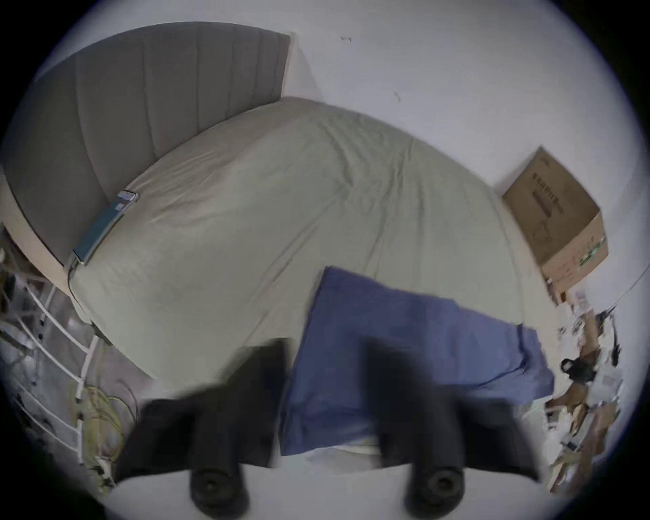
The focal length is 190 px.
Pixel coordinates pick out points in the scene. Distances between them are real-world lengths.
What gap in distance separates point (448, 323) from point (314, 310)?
0.697ft

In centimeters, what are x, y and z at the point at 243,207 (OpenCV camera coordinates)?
(-12.9, -8.4, 27.9)

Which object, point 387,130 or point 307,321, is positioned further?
point 387,130

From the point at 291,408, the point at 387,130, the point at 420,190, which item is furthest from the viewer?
the point at 387,130

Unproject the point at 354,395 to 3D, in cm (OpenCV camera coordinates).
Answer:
(3.2, 14.6, 17.6)

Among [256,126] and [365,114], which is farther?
[365,114]

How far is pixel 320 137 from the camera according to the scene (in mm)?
478

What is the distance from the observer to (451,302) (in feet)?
0.91

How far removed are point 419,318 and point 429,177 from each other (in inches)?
19.02

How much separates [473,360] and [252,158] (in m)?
0.57

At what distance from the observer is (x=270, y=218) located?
27.9 cm

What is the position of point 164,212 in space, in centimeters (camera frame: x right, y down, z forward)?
(-26.3, -8.0, 23.7)

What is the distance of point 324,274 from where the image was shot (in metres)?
0.25

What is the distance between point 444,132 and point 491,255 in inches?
31.24

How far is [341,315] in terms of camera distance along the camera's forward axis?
8.86 inches

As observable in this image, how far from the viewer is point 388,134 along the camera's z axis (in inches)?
26.45

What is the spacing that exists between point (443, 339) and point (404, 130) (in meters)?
1.04

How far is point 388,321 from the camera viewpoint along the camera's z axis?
0.23 meters

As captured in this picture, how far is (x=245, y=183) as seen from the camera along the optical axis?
1.010ft

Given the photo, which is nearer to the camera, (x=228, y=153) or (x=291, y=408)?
(x=291, y=408)

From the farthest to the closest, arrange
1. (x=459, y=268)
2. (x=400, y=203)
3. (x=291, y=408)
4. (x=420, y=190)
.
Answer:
(x=420, y=190)
(x=400, y=203)
(x=459, y=268)
(x=291, y=408)

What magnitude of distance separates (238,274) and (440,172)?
2.424 feet

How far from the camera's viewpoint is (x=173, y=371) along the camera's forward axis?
14.1cm
